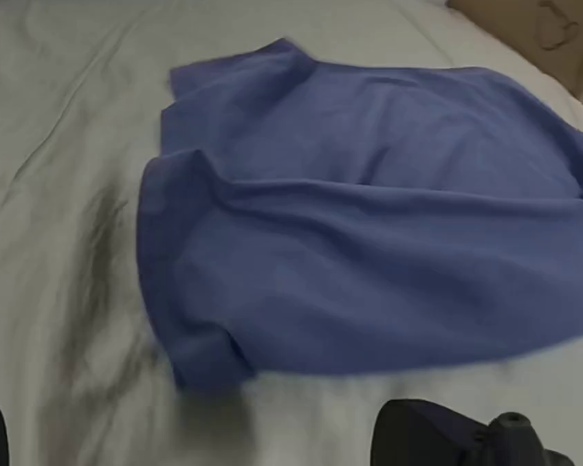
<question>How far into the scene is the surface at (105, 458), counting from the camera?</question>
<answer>13.4 centimeters, roughly.</answer>
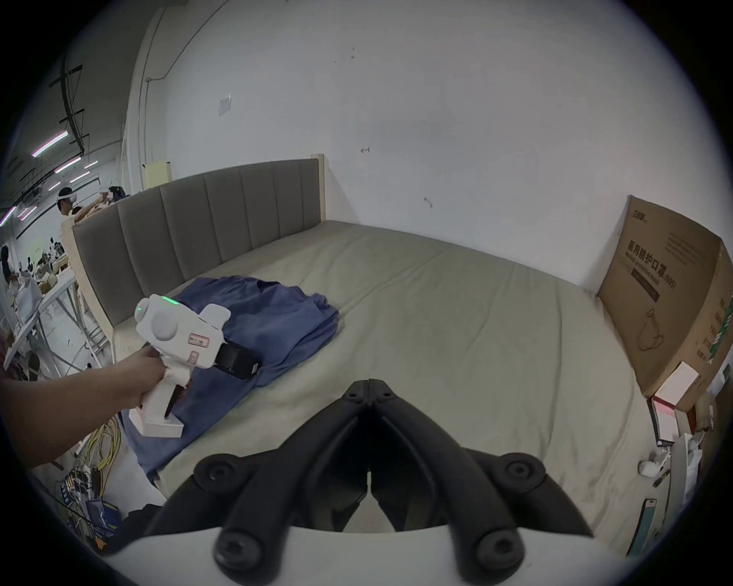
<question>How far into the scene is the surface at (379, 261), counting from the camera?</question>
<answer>72.7 centimeters, roughly.</answer>
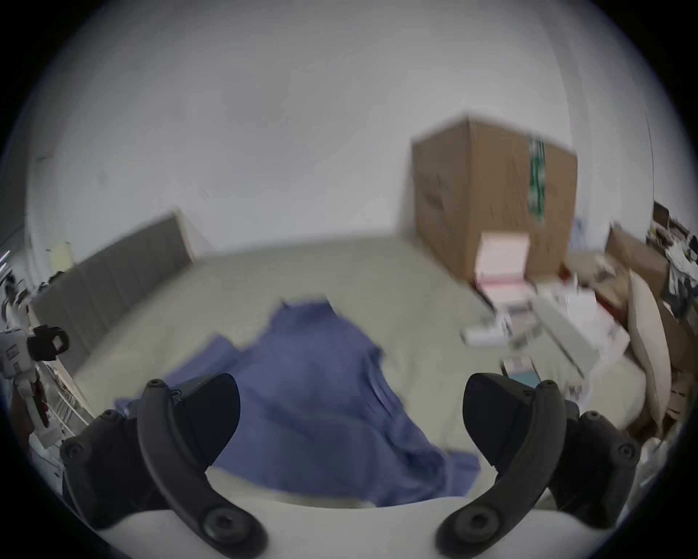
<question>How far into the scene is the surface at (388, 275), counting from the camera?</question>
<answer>67.7 centimeters, roughly.</answer>
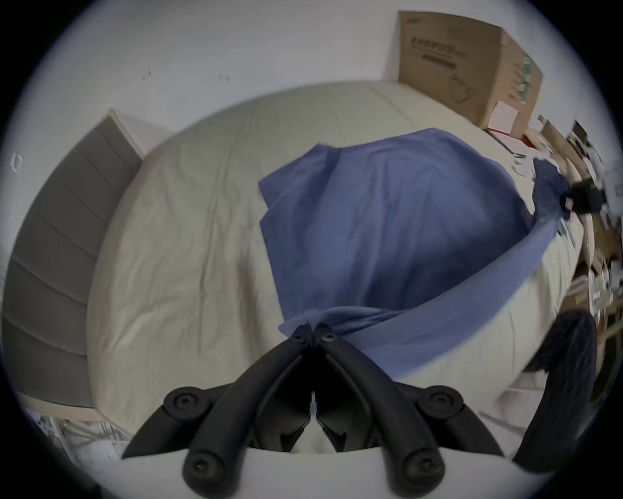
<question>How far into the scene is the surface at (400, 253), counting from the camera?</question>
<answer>22.1 centimeters, roughly.</answer>
